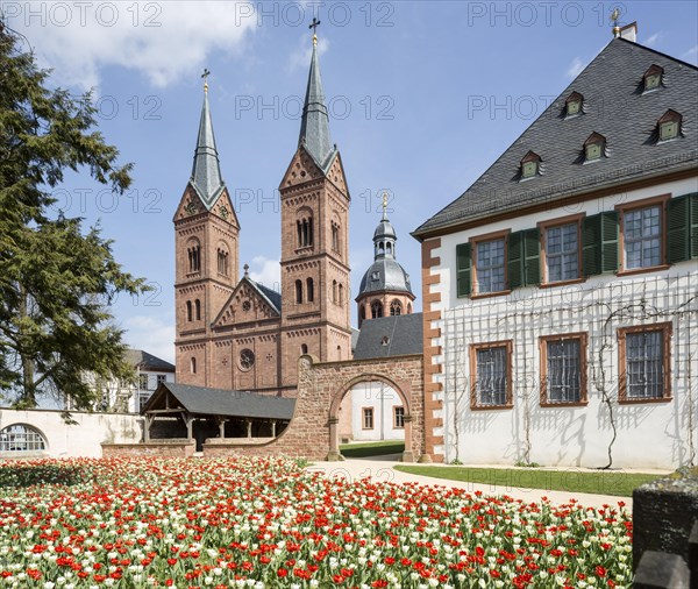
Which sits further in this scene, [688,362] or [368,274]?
[368,274]

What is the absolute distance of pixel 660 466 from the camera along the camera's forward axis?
14.9 meters

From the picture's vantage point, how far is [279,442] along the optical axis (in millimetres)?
20578

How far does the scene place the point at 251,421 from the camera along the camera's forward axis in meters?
34.4

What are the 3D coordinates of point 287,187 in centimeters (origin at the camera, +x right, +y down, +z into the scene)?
(-556, -968, 5334)

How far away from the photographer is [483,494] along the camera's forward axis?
1040 cm

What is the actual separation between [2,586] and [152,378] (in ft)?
241

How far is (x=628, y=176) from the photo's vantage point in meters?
15.9

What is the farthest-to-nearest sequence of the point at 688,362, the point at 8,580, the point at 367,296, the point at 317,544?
1. the point at 367,296
2. the point at 688,362
3. the point at 317,544
4. the point at 8,580

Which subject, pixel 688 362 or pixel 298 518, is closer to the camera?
pixel 298 518

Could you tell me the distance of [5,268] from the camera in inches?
427

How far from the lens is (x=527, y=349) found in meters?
17.1

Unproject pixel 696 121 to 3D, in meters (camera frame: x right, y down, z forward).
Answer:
(9.66, -4.81, 16.31)

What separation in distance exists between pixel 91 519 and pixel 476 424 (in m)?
12.2

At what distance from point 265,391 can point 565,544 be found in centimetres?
4548

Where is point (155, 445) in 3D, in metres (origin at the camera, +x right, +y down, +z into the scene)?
(-7.42, 5.77, 22.45)

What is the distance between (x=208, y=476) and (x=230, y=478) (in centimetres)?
92

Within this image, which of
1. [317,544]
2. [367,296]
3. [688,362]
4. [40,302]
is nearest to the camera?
[317,544]

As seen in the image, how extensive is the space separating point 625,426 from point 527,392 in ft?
8.80

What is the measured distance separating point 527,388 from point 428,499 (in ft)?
29.5

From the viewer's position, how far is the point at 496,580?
16.2 ft

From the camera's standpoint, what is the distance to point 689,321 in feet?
48.7

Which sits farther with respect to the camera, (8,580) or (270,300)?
(270,300)
